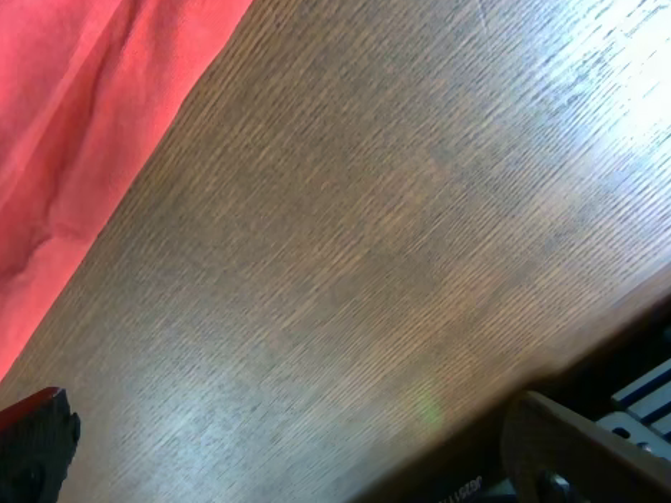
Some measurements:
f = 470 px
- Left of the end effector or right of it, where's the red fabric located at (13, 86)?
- Left.
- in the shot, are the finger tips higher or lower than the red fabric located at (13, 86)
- Lower.
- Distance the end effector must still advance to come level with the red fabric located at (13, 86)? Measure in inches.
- 3.5 in.
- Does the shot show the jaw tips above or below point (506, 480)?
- Above.
